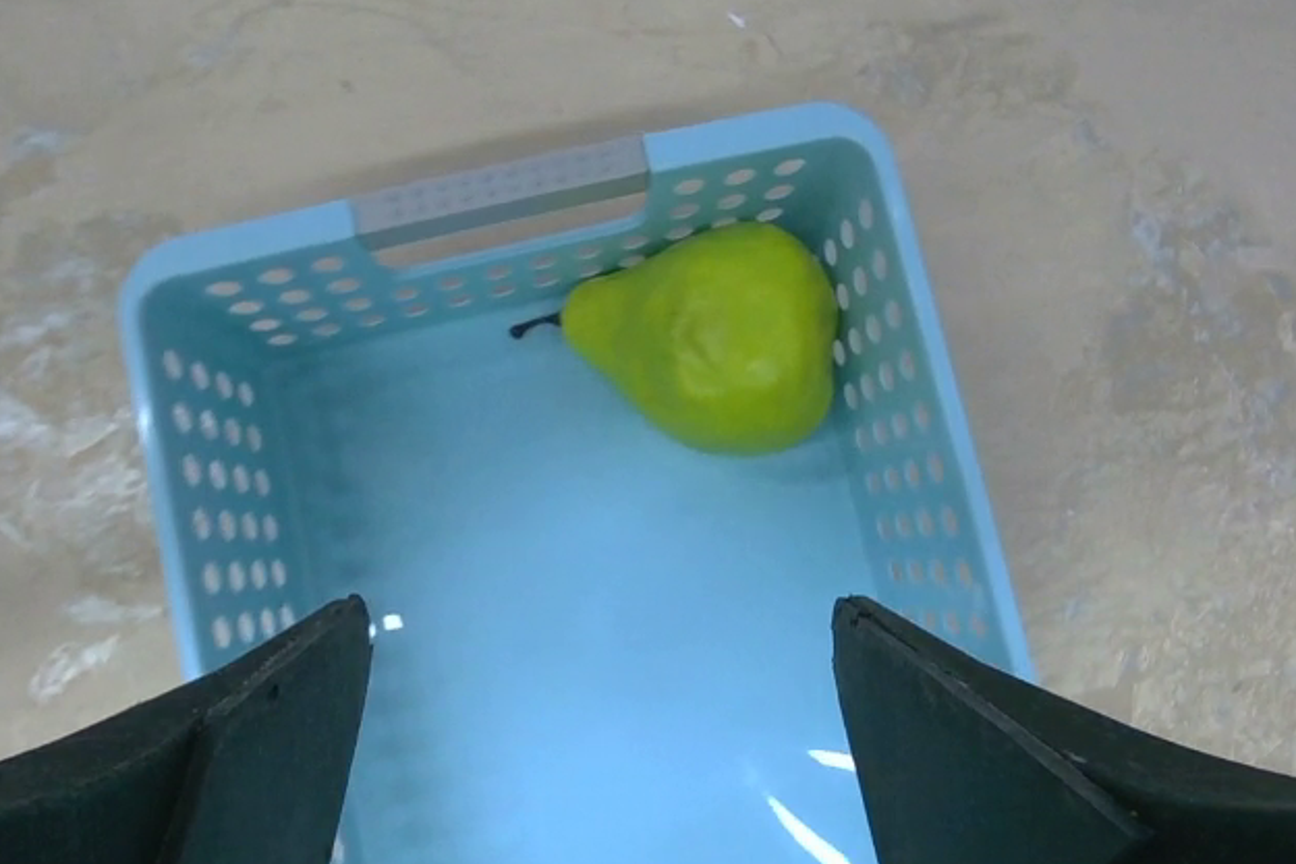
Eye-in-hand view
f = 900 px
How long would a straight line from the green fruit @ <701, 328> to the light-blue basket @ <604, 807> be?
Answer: 16.4 centimetres
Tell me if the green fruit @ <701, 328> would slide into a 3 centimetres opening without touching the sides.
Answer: no
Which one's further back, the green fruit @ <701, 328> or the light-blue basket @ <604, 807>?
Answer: the light-blue basket
